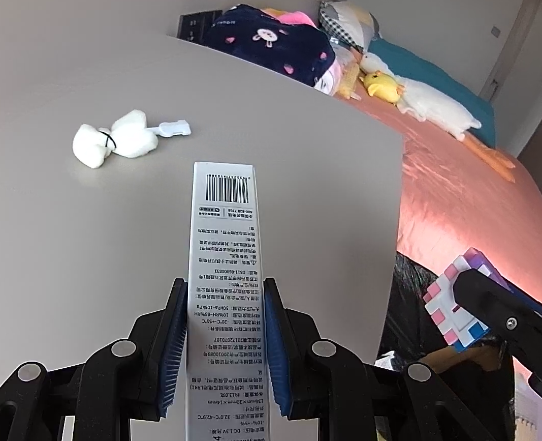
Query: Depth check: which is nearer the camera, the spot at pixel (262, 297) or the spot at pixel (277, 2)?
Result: spot at pixel (262, 297)
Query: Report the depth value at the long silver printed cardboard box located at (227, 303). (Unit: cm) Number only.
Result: 10.4
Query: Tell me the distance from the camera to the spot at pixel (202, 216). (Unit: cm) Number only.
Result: 11.8
